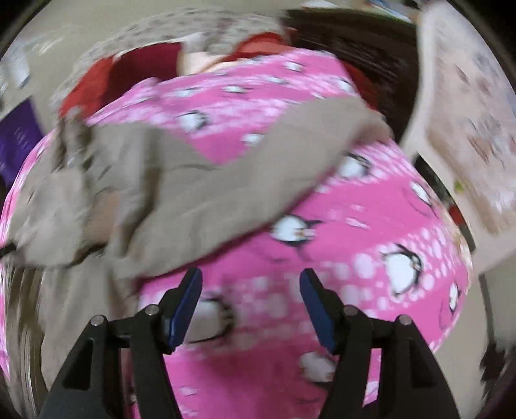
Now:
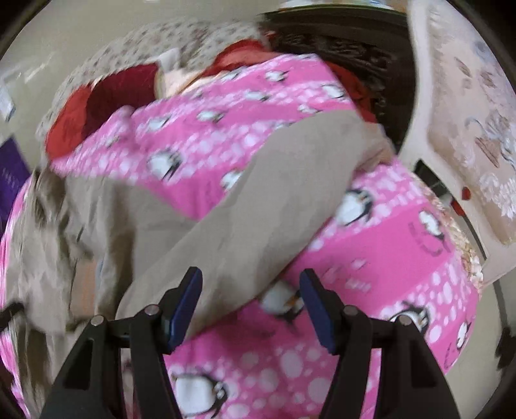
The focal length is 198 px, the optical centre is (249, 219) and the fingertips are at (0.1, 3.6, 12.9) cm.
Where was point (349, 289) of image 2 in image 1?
[348, 224]
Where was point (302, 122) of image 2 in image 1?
[315, 103]
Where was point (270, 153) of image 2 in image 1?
[287, 122]
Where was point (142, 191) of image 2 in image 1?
[173, 137]
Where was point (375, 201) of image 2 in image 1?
[373, 166]
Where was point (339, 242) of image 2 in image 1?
[341, 190]
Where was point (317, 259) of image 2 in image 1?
[322, 200]
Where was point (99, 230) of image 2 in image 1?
[129, 166]
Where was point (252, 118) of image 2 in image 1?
[273, 96]
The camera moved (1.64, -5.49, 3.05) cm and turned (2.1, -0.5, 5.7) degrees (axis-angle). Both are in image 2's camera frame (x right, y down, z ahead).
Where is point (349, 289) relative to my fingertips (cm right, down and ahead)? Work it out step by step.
Match in image 1: (348, 224)
Lens distortion: too large to triangulate
Estimated depth ≈ 14.3 cm
Right of the camera ≈ 8.3 cm
Down from the camera ≈ 5.8 cm
From the fingertips = (right, down, depth) − fingertips = (8.3, 5.8, 14.3) − (0.1, 3.6, 12.9) = (8.2, 2.2, 1.4) cm
Would closing now pinch that exact spot? no
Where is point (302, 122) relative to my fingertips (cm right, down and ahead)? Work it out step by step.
Match in image 1: (315, 103)
Lens distortion: too large to triangulate
Estimated depth ≈ 20.1 cm
Right of the camera ≈ 6.1 cm
Down from the camera ≈ -11.1 cm
From the fingertips = (right, down, depth) − fingertips = (6.1, -11.1, 20.1) − (0.1, 3.6, 12.9) = (6.0, -14.7, 7.2) cm
Would closing now pinch that exact spot? no
